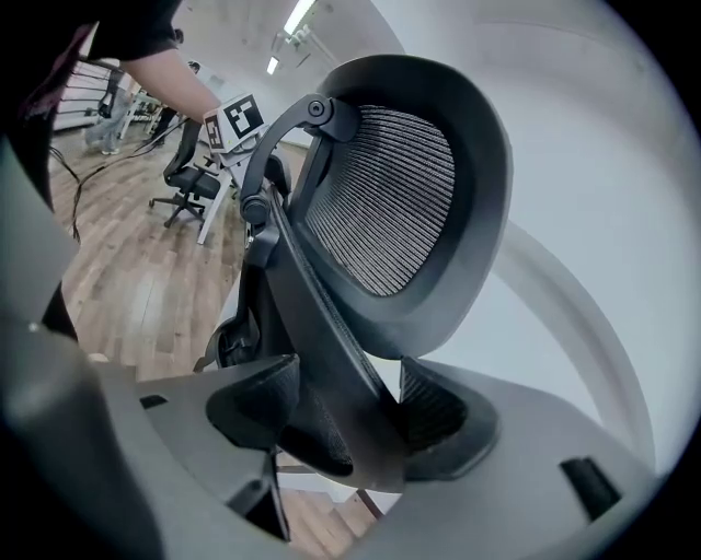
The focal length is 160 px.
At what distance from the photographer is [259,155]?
6.78 inches

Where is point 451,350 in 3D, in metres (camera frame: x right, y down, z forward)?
(0.450, 0.326, 0.641)

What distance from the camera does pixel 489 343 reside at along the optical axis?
0.557 meters

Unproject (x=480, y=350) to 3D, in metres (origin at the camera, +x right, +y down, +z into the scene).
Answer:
(0.554, 0.312, 0.572)

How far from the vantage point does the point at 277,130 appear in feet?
0.534

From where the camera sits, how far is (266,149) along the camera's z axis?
0.172 m

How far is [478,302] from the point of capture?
632mm

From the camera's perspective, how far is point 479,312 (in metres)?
0.615

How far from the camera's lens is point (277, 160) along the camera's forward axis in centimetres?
24.5

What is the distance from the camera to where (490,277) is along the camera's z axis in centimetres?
62.3

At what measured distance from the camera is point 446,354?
650mm
